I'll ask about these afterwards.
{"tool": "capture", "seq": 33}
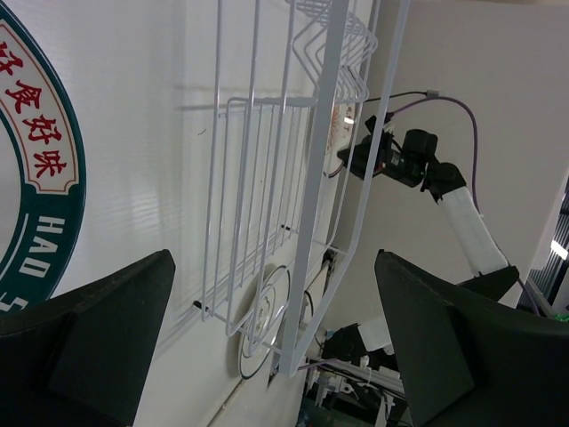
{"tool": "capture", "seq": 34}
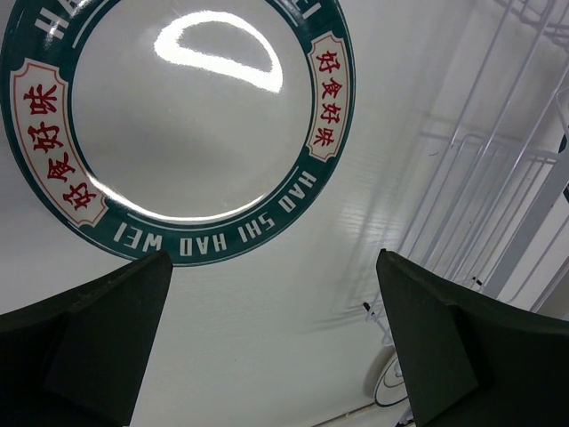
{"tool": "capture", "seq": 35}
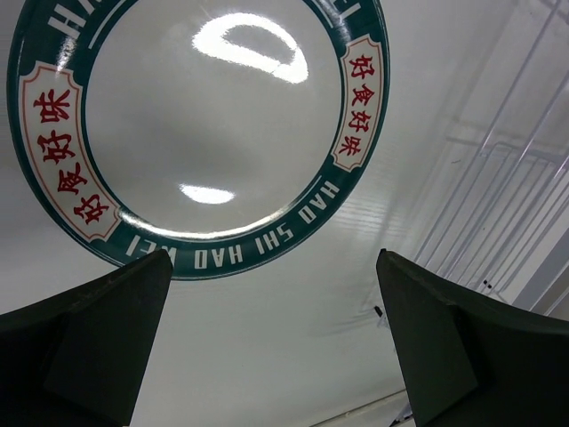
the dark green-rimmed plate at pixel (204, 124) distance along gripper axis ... 6 centimetres.
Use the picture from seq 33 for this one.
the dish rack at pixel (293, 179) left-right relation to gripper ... Right.
